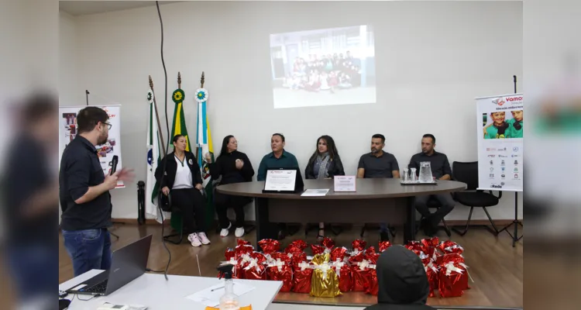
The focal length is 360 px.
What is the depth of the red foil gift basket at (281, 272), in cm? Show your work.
Endpoints: (279, 252), (280, 291)
Physical size ≈ 28.3 cm
Apparent size = √((280 − 279)² + (291 − 252)²) = 39 px
Depth = focal length × physical size / apparent size = 360 × 28.3 / 39 = 261.2 cm
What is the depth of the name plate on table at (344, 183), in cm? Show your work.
Endpoints: (333, 183), (355, 183)
Physical size ≈ 16.6 cm
Apparent size = 355 − 333 = 22 px
Depth = focal length × physical size / apparent size = 360 × 16.6 / 22 = 271.6 cm
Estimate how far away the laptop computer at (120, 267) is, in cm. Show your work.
Endpoints: (65, 291), (151, 239)
Physical size ≈ 40.4 cm
Apparent size = √((151 − 65)² + (291 − 239)²) = 100 px
Depth = focal length × physical size / apparent size = 360 × 40.4 / 100 = 145.4 cm
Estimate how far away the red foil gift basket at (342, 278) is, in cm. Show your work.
Endpoints: (340, 261), (348, 291)
Physical size ≈ 22.3 cm
Apparent size = √((348 − 340)² + (291 − 261)²) = 31 px
Depth = focal length × physical size / apparent size = 360 × 22.3 / 31 = 259.0 cm
